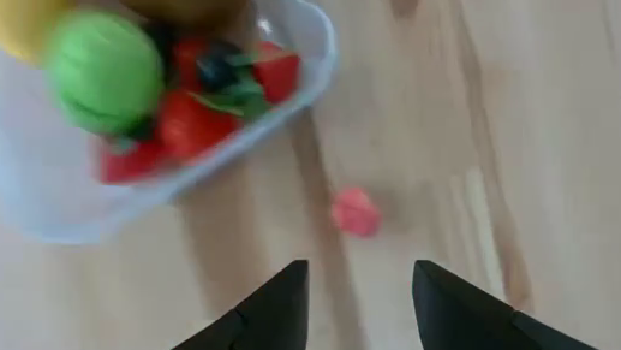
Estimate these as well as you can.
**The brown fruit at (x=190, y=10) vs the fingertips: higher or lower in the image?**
Higher

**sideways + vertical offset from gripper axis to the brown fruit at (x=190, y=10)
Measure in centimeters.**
Left by 7.5 cm, up by 8.2 cm

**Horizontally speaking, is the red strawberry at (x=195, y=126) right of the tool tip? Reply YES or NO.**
NO

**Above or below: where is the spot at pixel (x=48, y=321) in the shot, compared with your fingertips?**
Below

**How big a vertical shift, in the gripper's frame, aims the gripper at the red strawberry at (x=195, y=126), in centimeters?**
Up by 3.1 cm

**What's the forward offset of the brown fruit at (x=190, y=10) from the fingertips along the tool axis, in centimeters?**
9.9 cm

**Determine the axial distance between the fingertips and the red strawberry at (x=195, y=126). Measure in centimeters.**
9.3 cm

